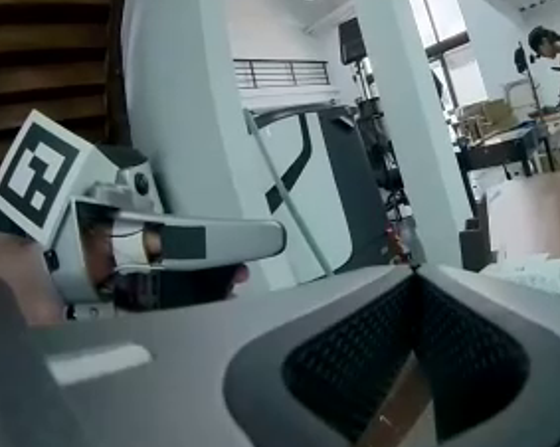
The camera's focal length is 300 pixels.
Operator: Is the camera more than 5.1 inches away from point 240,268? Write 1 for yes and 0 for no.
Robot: 1
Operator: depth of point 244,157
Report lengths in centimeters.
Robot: 101
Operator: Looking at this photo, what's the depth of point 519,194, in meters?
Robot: 0.84
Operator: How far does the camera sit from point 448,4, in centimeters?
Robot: 445
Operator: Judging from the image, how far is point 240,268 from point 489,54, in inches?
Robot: 254
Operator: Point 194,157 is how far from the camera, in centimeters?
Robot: 121
